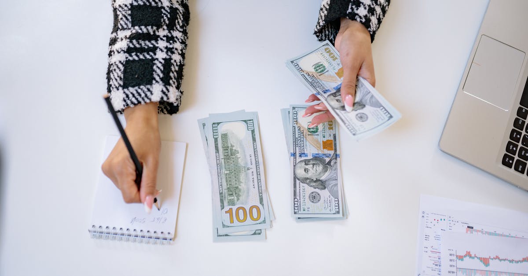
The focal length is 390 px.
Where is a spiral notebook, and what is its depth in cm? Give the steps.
Position in the image: (134, 213)
Endpoints: (100, 238), (185, 149)
Size in pixels = √((185 − 100)² + (238 − 149)²) = 123 px
Physical size ≈ 15.8 cm
Depth = focal length × physical size / size in pixels = 390 × 15.8 / 123 = 50.1 cm
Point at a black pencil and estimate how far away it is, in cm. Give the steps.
Position in the image: (127, 144)
Endpoints: (105, 94), (158, 209)
Size in pixels = √((158 − 105)² + (209 − 94)²) = 127 px
Physical size ≈ 15.1 cm
Depth = focal length × physical size / size in pixels = 390 × 15.1 / 127 = 46.4 cm
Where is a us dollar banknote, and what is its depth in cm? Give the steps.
Position in the image: (236, 174)
Endpoints: (228, 113), (245, 234)
Size in pixels = √((245 − 228)² + (234 − 113)²) = 122 px
Physical size ≈ 16.3 cm
Depth = focal length × physical size / size in pixels = 390 × 16.3 / 122 = 52.1 cm
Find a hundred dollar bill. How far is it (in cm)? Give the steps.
Position in the image: (214, 230)
Endpoints: (198, 120), (240, 241)
Size in pixels = √((240 − 198)² + (241 − 120)²) = 128 px
Physical size ≈ 16.4 cm
Depth = focal length × physical size / size in pixels = 390 × 16.4 / 128 = 50.0 cm
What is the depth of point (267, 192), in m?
0.519
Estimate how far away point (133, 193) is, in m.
0.468
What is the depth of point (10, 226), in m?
0.489
